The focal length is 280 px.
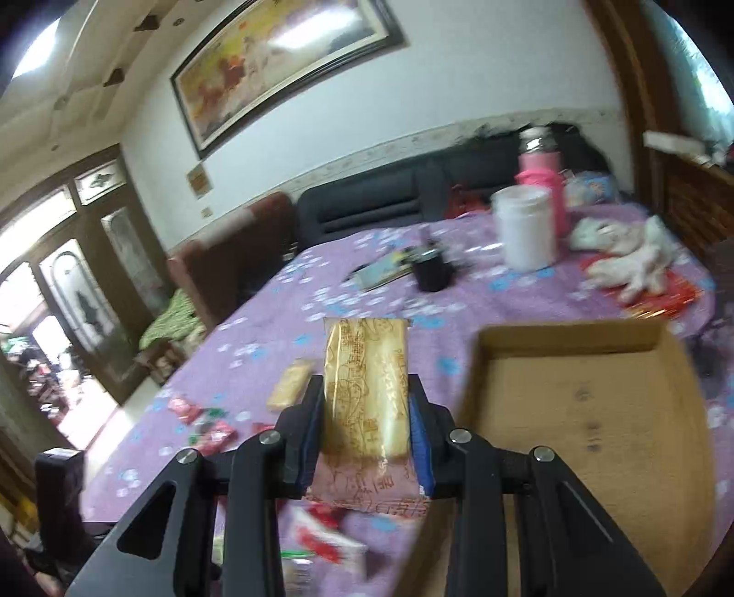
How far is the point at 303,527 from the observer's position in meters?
0.160

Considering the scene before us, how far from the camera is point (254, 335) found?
0.479m

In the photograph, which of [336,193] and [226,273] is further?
[336,193]

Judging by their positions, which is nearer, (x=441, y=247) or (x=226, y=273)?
(x=441, y=247)

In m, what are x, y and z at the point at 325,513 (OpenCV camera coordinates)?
(-0.030, 0.153, 0.170)

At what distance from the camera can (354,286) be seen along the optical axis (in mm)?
509

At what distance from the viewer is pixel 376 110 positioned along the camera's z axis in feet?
4.503

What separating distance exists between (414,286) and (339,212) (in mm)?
1288

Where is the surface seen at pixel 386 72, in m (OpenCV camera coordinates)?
(0.121, -1.360, 1.203)

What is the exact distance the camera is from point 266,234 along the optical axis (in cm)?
166.1

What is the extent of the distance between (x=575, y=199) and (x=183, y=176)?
3.027 m

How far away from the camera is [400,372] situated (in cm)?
11.3

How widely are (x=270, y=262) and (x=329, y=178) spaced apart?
2.231 ft

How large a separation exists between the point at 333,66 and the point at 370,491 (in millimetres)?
1928

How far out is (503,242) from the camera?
36.4cm

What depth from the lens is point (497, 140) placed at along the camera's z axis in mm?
1138

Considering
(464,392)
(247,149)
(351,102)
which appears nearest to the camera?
(464,392)

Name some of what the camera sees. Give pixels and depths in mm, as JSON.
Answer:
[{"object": "yellow biscuit pack", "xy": [367, 385], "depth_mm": 112}, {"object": "white jar", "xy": [527, 229], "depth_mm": 320}, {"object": "pink flask", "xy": [543, 179], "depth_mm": 343}, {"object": "box", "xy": [583, 394], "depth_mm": 179}, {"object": "dark sofa", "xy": [390, 193], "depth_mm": 1420}, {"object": "black cup", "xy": [434, 271], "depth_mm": 386}]
